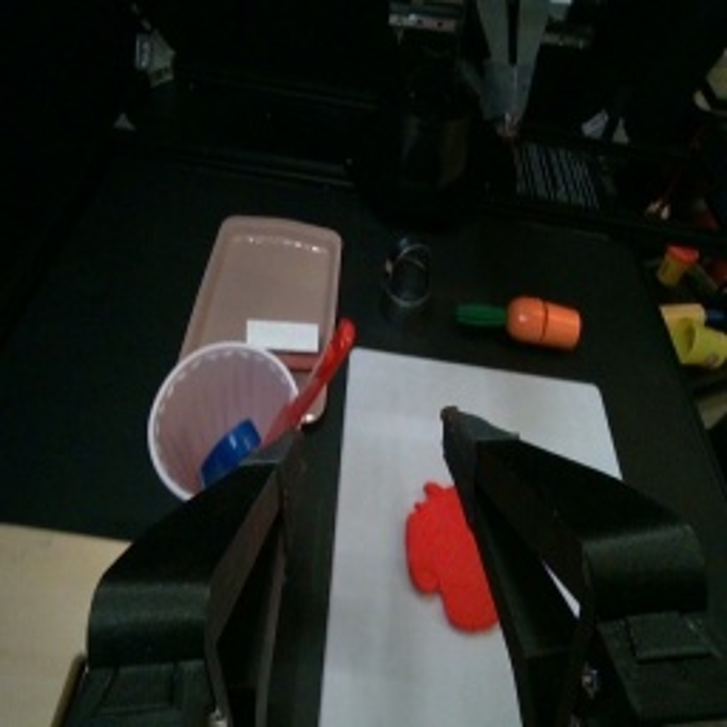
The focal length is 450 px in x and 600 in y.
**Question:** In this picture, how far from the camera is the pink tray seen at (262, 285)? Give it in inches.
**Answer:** ~19.9 in.

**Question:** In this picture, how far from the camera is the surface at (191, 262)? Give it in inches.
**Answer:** ~20.1 in.

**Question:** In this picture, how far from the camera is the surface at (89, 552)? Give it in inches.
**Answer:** ~12.9 in.

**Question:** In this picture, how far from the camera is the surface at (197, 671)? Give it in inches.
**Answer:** ~2.7 in.

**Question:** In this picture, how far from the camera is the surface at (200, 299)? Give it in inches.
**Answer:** ~18.6 in.

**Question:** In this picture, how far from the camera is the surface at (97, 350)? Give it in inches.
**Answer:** ~17.4 in.

